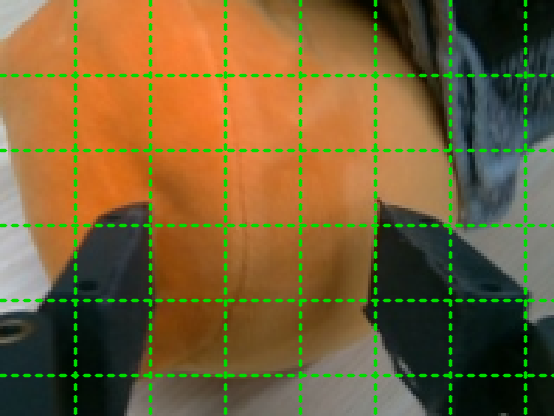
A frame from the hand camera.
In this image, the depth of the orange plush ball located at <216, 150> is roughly 9.0cm.
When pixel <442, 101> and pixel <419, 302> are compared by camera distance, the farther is pixel <442, 101>.
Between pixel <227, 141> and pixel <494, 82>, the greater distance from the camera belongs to pixel <494, 82>.
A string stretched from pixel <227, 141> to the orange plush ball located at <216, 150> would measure 0.3cm.
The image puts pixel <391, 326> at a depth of 9.4cm.
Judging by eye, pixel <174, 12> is 9.2cm from the camera.
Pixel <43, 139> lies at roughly 10.0cm from the camera.
